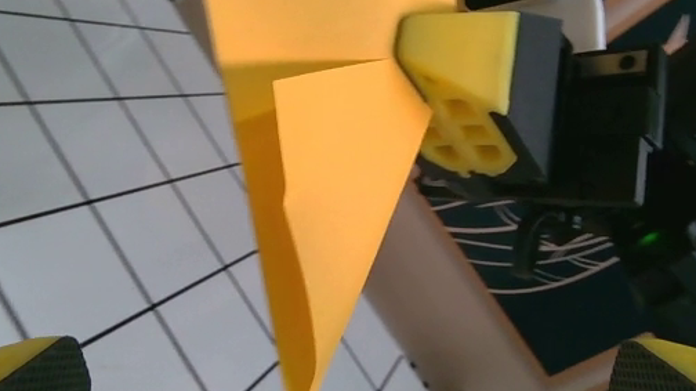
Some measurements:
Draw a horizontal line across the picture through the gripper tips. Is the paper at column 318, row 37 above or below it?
above
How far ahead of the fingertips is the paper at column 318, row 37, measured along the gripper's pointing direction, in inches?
3.3 in
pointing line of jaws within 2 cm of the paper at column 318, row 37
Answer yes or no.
no
